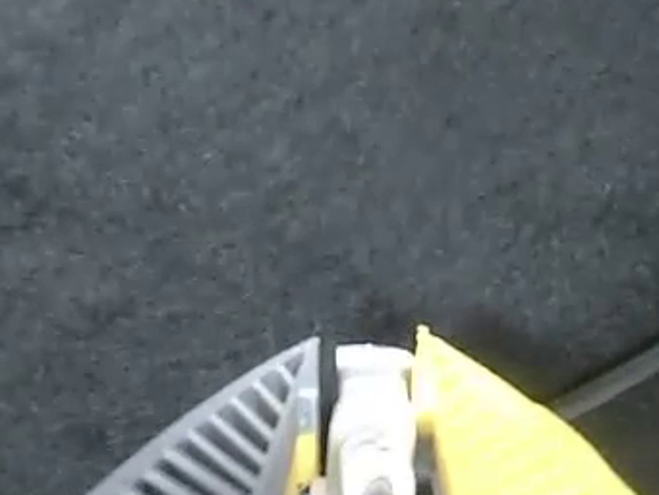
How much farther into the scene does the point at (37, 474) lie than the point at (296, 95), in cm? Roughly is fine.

2 cm.

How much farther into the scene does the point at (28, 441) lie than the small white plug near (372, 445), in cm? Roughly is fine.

3 cm.

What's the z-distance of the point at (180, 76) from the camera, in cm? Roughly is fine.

12 cm.

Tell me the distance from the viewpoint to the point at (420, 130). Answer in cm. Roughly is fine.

12 cm.

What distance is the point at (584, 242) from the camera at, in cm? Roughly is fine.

13 cm.

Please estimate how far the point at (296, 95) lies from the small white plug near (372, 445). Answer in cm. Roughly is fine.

5 cm.

